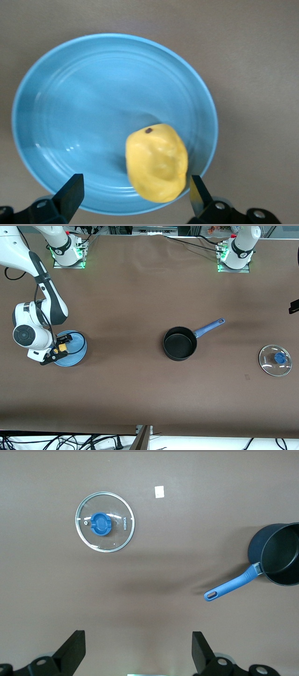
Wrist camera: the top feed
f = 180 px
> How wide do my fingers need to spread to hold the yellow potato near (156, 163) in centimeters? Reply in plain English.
Something like 6.0 cm.
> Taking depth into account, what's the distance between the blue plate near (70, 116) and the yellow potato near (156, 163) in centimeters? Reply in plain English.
Roughly 9.9 cm in a straight line.
